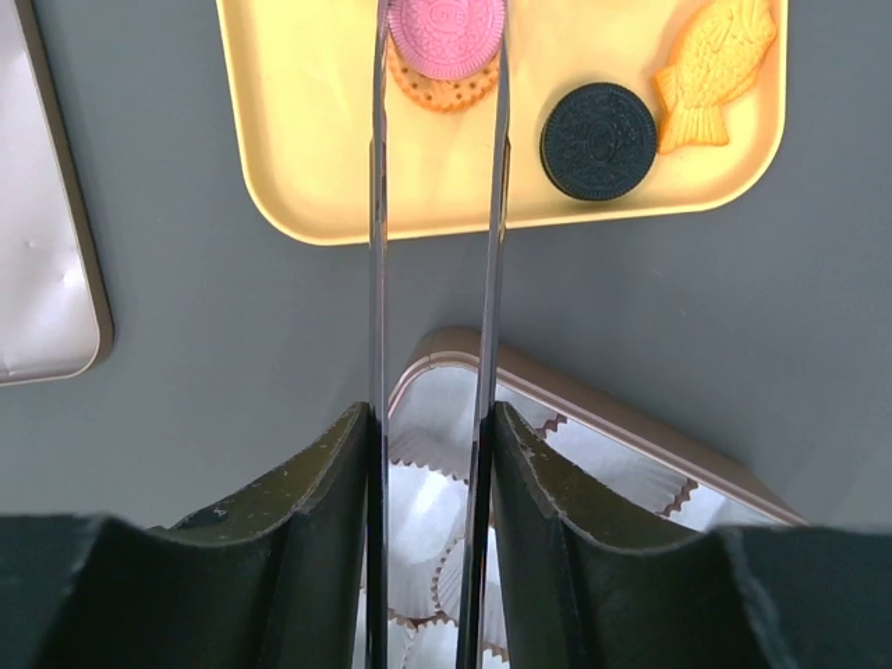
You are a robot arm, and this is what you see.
- If this picture were projected onto a translucent screen, which side would the fish-shaped orange cookie at pixel (714, 71) be on for someone watching from behind it: right or left?
[a] left
[b] right
- [a]
- If the robot pushed the brown cookie at pixel (443, 87) sideways toward the black cookie at pixel (598, 140), would it push to the right or left, as seen by the camera?
[a] right
[b] left
- [a]
- If I crop a thin strip at a time from the right side, which of the brown cookie at pixel (443, 87) or the black cookie at pixel (598, 140) stays in the picture longer?
[a] the black cookie
[b] the brown cookie
- [b]
